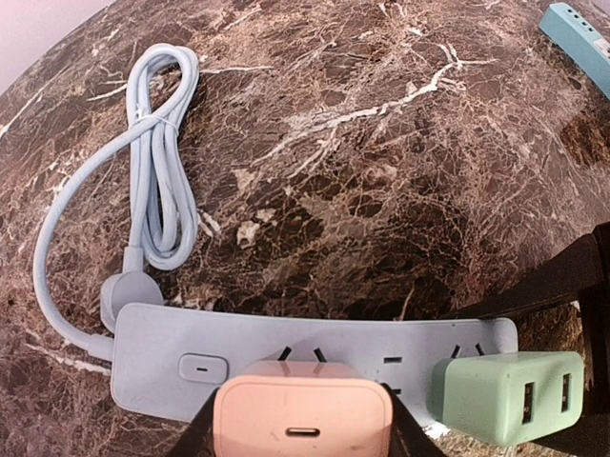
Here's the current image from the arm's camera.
[request] Point <343, 443> and point <528, 138>: distance?
(A) 48 centimeters
(B) 24 centimeters
(C) 6 centimeters
(D) 12 centimeters
[reply] (B) 24 centimeters
[request] Camera-to-point <148, 45> range?
(A) 40 centimeters
(B) 16 centimeters
(C) 25 centimeters
[reply] (C) 25 centimeters
[request] Distance from camera: which is greater, point <343, 443> or point <237, 125>?
(A) point <237, 125>
(B) point <343, 443>
[reply] (A) point <237, 125>
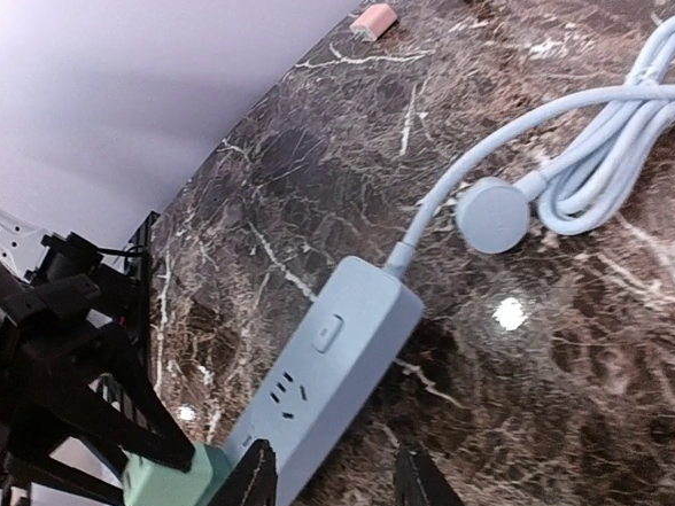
[request] Point <667, 376> and point <393, 504>: distance?
(A) 6 centimeters
(B) 1 centimeter
(C) 3 centimeters
(D) 14 centimeters
[reply] (D) 14 centimeters
[request] Camera-to-point <667, 376> range?
(A) 8 centimeters
(B) 11 centimeters
[reply] (B) 11 centimeters
[request] Distance from camera: which is greater, point <20, 261> or point <154, 257>?
(A) point <154, 257>
(B) point <20, 261>
[reply] (A) point <154, 257>
